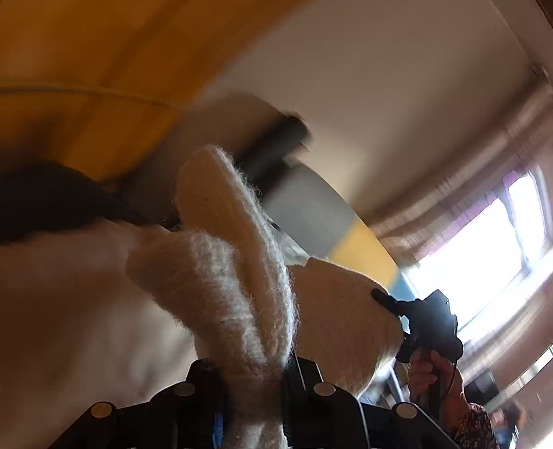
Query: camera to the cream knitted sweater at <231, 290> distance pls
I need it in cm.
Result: 8.1 centimeters
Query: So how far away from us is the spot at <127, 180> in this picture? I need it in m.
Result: 1.197 meters
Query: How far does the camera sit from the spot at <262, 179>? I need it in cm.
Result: 109.5 centimeters
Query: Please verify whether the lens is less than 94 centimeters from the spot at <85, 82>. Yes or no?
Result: Yes
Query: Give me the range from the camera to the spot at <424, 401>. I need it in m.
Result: 0.260 meters
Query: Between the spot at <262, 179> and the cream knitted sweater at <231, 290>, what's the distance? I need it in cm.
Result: 103.4 centimeters
